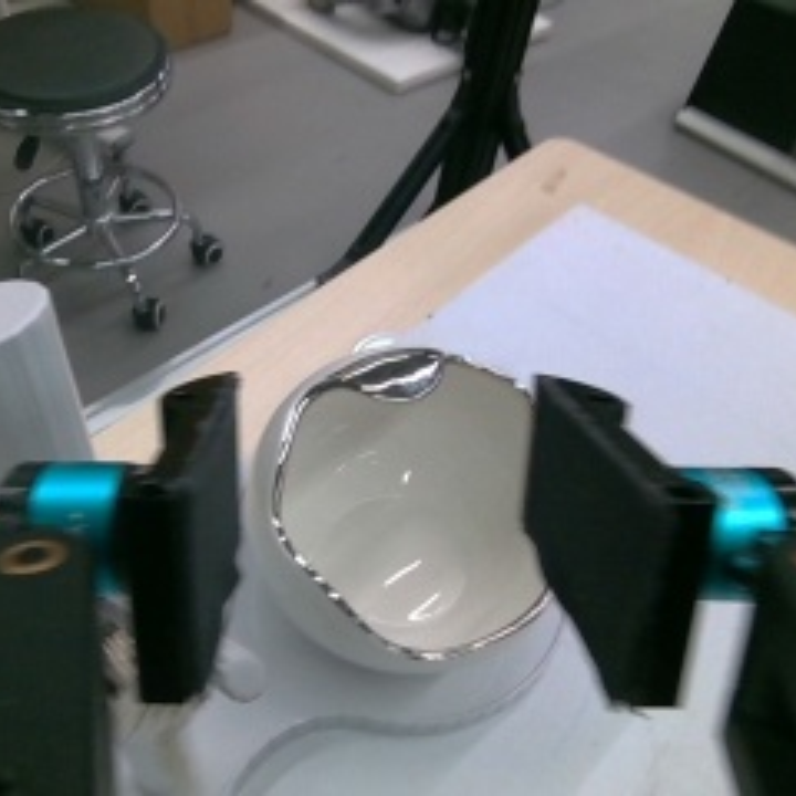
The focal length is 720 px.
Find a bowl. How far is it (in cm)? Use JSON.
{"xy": [396, 558], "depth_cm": 34.4}
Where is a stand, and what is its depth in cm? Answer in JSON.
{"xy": [479, 127], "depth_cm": 129.3}
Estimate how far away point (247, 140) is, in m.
1.792
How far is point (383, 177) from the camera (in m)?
1.726
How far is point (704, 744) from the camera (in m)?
0.314
